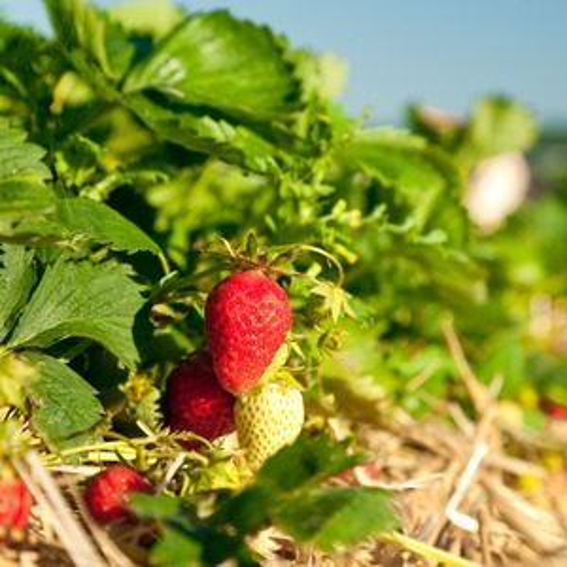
1. Judge whether the unripe white strawberry at pixel (269, 420) lies more than 91 centimetres away from the camera. Yes or no?
No.
2. Could you estimate how far the green leaf at pixel (220, 68) is from the camera, in cm?
About 66.4 centimetres.
3. So how far away from us is the red strawberry at pixel (246, 327) in this picture, in cm?
I'd say 54.9 centimetres.
4. Give the depth of the surface at (63, 216) relative to the camera. (Unit: cm)
Approximately 57.5 centimetres.
5. need distance the surface at (233, 314) to the unripe white strawberry at pixel (269, 420)
(Unit: cm)
Close to 4.2 centimetres.
6. What depth does the camera see the surface at (95, 212) at, in cm?
Close to 58.0 centimetres.
7. Compute the depth of the surface at (293, 482) in camera coordinates. (Unit: cm)
About 52.9 centimetres.
